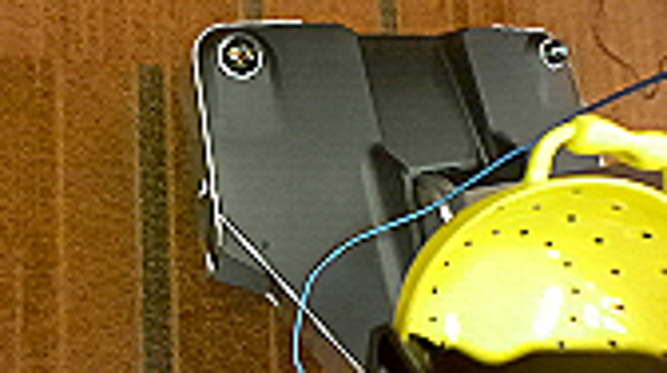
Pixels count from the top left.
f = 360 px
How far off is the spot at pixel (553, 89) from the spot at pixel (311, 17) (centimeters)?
50.3
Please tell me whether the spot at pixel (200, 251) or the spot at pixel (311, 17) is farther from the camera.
spot at pixel (311, 17)
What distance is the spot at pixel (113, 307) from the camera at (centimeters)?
63.2
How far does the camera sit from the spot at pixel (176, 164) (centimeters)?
67.6
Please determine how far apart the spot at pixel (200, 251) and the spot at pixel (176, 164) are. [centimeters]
17.0
